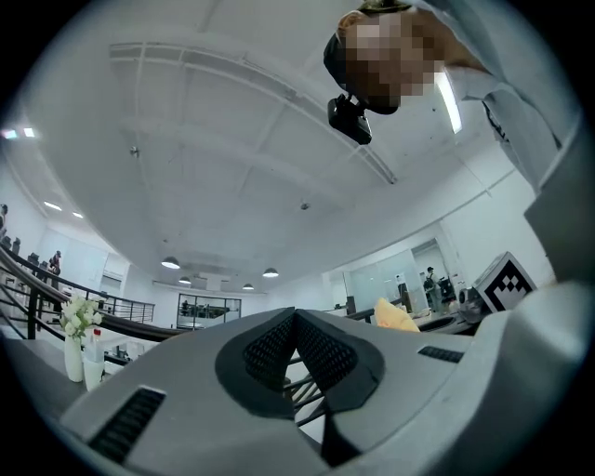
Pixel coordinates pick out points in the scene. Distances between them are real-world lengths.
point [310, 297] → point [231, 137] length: 16.3 feet
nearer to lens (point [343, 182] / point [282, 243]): point [343, 182]
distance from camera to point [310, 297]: 15.4 feet
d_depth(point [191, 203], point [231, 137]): 3.5 feet
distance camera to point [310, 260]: 14.7 feet
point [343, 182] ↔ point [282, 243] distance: 10.0 feet
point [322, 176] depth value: 9.2 feet
